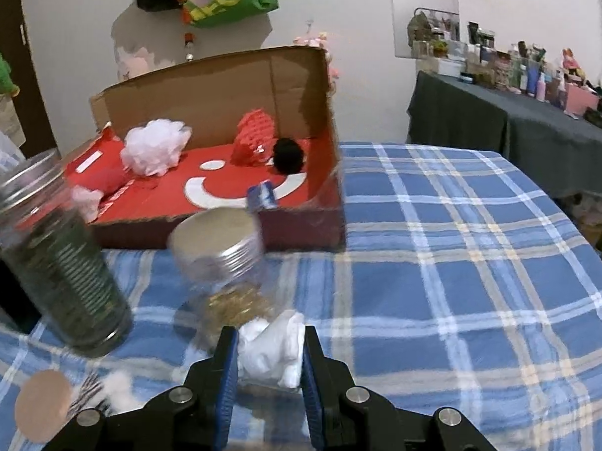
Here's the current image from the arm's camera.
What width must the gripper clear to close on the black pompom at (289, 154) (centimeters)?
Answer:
about 3.5cm
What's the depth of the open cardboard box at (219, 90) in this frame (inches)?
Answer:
about 15.4in
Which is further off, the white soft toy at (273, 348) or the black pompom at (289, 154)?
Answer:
the black pompom
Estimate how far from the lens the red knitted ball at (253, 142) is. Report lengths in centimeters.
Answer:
about 34.6cm
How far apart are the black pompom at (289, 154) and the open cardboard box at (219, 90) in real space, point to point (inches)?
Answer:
about 6.9in
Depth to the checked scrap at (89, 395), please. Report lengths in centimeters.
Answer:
about 14.1cm
